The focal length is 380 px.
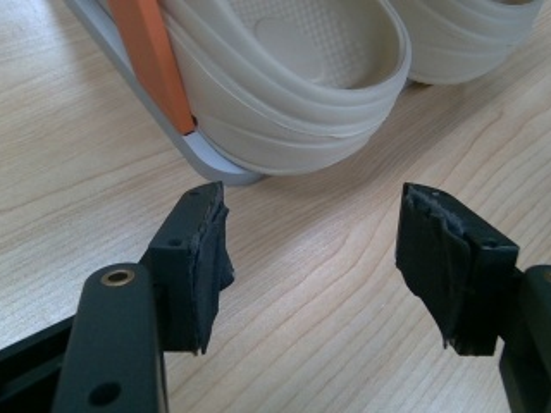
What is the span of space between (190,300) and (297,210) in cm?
10.7

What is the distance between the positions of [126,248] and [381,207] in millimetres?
122

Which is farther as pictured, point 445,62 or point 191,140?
point 445,62

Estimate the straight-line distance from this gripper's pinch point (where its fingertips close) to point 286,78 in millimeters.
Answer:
46

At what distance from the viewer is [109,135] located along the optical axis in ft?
0.555

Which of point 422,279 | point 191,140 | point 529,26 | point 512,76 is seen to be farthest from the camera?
point 512,76

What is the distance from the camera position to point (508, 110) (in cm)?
25.2

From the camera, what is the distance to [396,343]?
0.162 meters

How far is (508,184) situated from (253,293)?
169 mm

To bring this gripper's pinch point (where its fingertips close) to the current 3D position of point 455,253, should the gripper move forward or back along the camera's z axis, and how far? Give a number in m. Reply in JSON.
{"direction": "back", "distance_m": 0.034}

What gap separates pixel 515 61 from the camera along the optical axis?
28.0cm

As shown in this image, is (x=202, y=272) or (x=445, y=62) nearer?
(x=202, y=272)

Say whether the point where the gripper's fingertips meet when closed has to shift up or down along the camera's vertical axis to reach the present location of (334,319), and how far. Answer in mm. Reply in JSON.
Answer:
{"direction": "down", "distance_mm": 46}

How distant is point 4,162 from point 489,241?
17.5 centimetres

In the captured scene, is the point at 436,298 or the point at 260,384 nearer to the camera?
the point at 436,298

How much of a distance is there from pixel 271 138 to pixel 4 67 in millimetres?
133

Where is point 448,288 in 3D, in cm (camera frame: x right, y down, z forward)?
(3.7, 1.8, 8.0)

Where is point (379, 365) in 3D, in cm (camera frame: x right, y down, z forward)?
(4.4, 6.7, 15.6)

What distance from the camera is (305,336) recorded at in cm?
15.3

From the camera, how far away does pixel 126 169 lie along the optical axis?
6.47 inches

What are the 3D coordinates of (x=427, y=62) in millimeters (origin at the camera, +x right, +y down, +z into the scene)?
(82, -78, 201)

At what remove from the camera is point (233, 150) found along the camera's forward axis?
15.6cm

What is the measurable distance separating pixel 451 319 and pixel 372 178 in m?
0.126

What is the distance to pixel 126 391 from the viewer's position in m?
0.047

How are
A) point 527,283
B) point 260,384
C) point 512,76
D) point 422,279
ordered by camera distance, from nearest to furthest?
point 527,283, point 422,279, point 260,384, point 512,76

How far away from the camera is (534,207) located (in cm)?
21.9

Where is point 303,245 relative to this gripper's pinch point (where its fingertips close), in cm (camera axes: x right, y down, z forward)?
(0.3, 1.6, 5.9)
